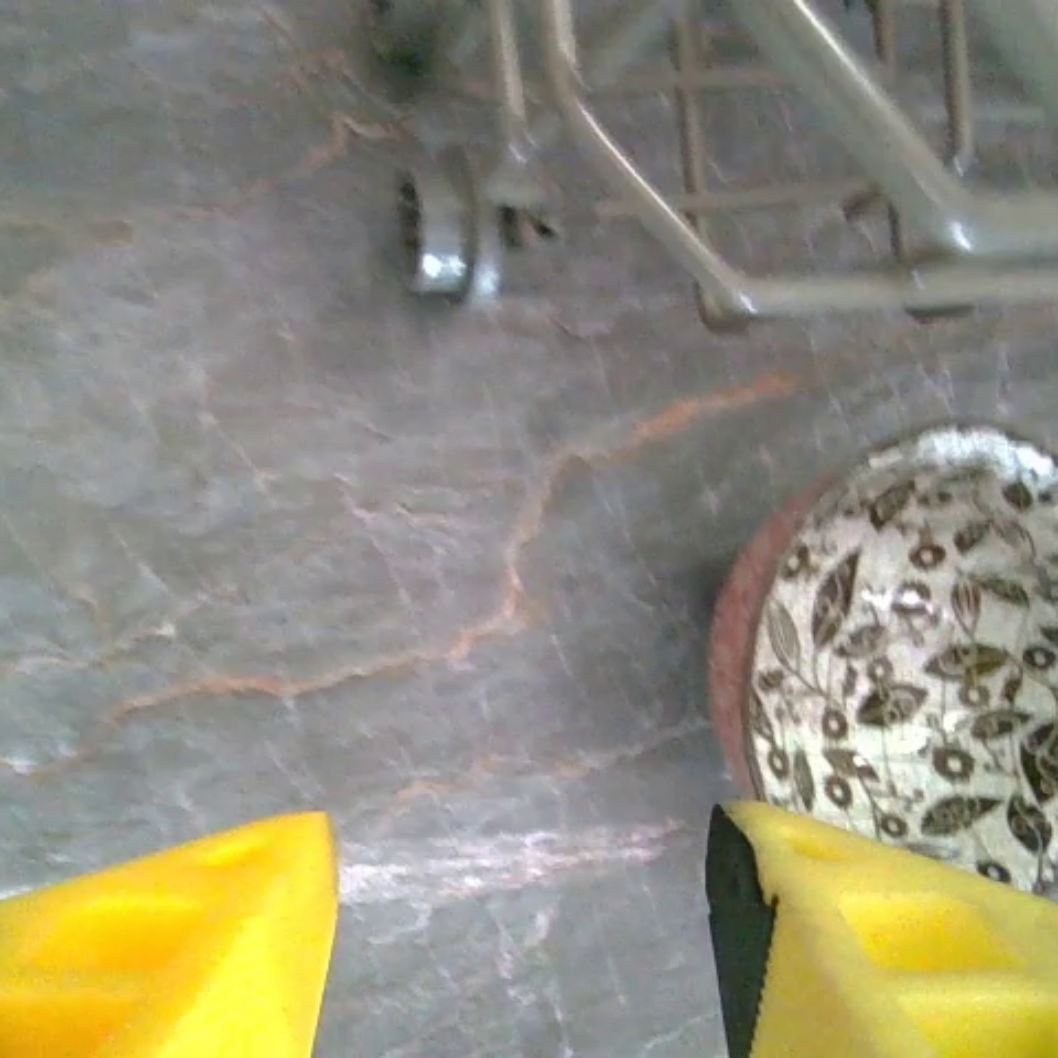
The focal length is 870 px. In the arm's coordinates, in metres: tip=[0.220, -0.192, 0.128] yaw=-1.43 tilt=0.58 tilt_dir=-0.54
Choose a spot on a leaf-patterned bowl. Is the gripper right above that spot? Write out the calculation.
Leaf-patterned bowl: pixel (924, 638)
Spot straight below the gripper: (332, 677)
Offset right in the image ≈ 0.163 m
Offset up in the image ≈ 0.001 m
Image right, in the arm's axes = (cos(yaw), sin(yaw)) = (cos(-1.43), sin(-1.43)) = (0.140, -0.990)
Image up, in the arm's axes = (-sin(yaw), cos(yaw)) = (0.990, 0.140)
Move = offset right * image right + offset up * image up = 0.163 * (0.140, -0.990) + 0.001 * (0.990, 0.140) = (0.024, -0.161) m
Goal = tip + move = (0.220, -0.192) + (0.024, -0.161) = (0.244, -0.353) m
Length of the move = sqrt(0.024^2 + (-0.161)^2) = 0.163 m
Lined up (within 0.02 m)? 0.163 >= 0.02, so no
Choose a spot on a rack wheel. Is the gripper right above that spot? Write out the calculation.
Rack wheel: pixel (455, 243)
Spot straight below the gripper: (332, 677)
Offset right in the image ≈ 0.023 m
Offset up in the image ≈ 0.095 m
Image right, in the arm's axes = (cos(yaw), sin(yaw)) = (cos(-1.43), sin(-1.43)) = (0.140, -0.990)
Image up, in the arm's axes = (-sin(yaw), cos(yaw)) = (0.990, 0.140)
Move = offset right * image right + offset up * image up = 0.023 * (0.140, -0.990) + 0.095 * (0.990, 0.140) = (0.097, -0.009) m
Goal = tip + move = (0.220, -0.192) + (0.097, -0.009) = (0.317, -0.201) m
Length of the move = sqrt(0.097^2 + (-0.009)^2) = 0.097 m
Lined up (within 0.02 m)? 0.097 >= 0.02, so no
